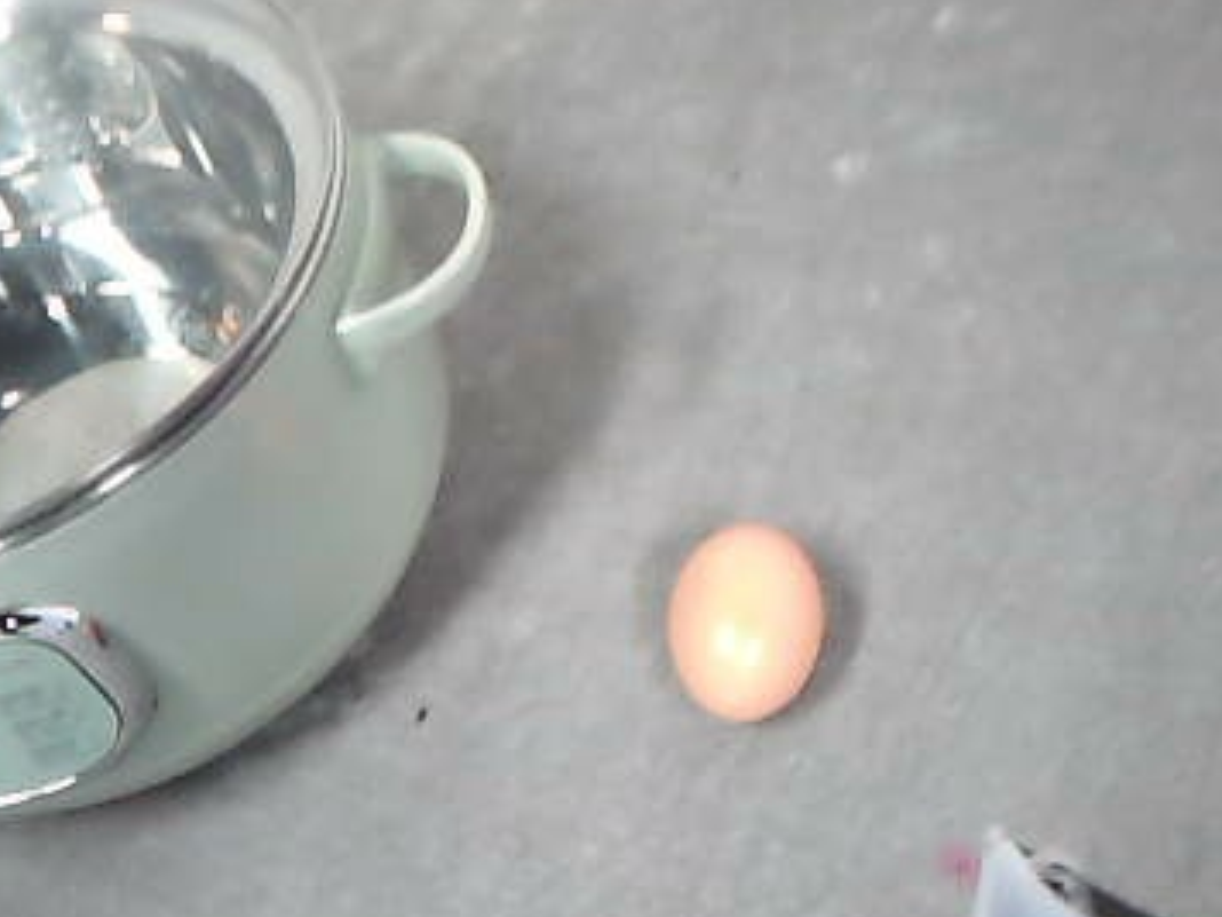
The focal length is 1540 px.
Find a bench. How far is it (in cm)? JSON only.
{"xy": [1007, 173], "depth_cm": 52.9}
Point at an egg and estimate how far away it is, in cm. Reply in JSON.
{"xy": [743, 623], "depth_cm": 41.5}
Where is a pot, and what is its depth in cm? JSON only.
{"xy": [135, 564], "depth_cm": 37.2}
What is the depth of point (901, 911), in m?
0.401
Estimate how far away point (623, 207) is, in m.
0.557
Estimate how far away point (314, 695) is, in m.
0.471
